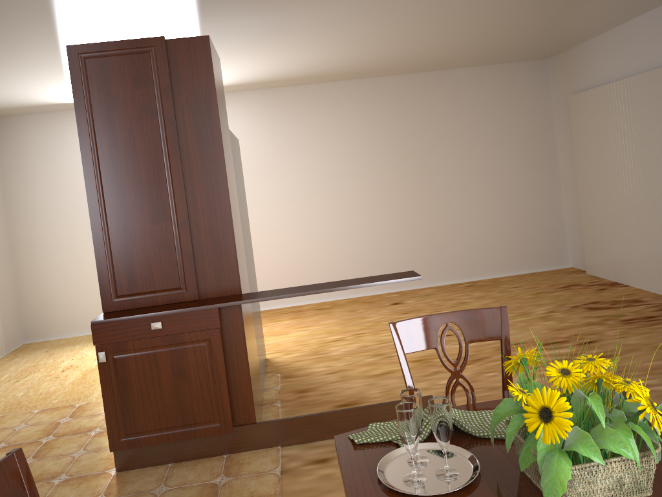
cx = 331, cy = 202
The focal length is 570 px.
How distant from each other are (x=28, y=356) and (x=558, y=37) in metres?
5.99

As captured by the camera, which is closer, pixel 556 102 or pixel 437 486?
pixel 437 486

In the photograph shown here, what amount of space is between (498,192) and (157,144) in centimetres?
464

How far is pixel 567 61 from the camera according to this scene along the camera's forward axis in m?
6.27

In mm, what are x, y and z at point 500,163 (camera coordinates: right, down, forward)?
(1973, -457, 6643)

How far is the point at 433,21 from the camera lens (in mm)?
4325

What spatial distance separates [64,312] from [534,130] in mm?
5696

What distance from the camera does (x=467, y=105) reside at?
6.59 m

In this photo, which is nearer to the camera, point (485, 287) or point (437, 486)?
point (437, 486)

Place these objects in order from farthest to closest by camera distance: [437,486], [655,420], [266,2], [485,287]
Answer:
1. [485,287]
2. [266,2]
3. [437,486]
4. [655,420]

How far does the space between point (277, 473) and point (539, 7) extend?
365cm

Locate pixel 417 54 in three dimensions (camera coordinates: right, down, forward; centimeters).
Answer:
(83, -142, 547)

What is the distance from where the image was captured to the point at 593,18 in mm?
4864

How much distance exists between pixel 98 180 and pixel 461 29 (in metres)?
3.13

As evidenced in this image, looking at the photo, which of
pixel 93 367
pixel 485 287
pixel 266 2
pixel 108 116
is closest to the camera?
pixel 108 116

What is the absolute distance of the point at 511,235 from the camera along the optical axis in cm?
668

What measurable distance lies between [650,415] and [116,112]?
276cm

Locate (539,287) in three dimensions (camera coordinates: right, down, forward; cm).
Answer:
(215, 87, 588)

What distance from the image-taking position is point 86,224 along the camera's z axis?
246 inches

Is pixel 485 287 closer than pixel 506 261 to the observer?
Yes

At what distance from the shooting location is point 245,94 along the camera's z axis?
6.36m

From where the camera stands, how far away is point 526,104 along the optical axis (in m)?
6.65

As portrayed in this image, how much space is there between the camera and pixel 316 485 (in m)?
2.58
